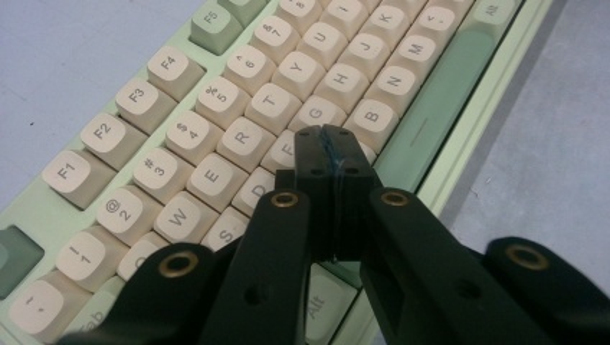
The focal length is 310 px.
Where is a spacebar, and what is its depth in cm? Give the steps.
Location: (404, 158)
Opposite edges: (428, 81), (465, 103)
Apparent size = sqrt((465 - 428)^2 + (103 - 81)^2) = 43 px
Physical size: about 1.7 cm
Distance from the camera = focal length * physical size / apparent size = 310 * 1.7 / 43 = 12.3 cm
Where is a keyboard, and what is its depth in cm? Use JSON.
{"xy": [393, 68], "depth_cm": 12.7}
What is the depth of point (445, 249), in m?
0.061
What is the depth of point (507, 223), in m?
0.128
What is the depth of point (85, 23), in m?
0.202
